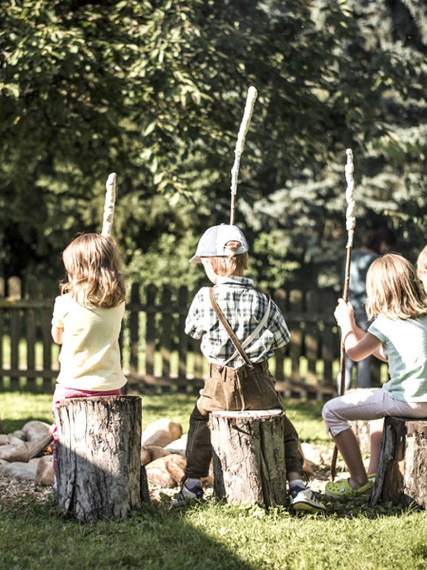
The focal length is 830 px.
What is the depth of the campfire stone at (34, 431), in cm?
698.0
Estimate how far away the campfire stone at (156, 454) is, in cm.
610.9
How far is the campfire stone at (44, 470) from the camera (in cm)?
555.9
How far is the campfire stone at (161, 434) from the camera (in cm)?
659.4
